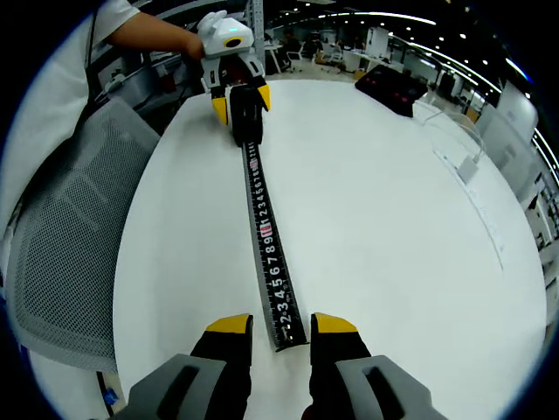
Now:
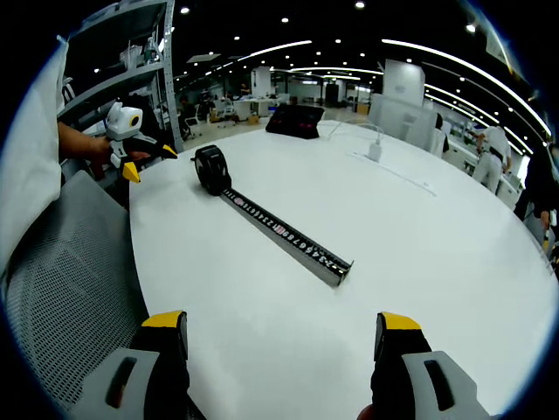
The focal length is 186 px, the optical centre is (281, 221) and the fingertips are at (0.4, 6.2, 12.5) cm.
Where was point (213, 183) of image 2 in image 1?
[241, 131]
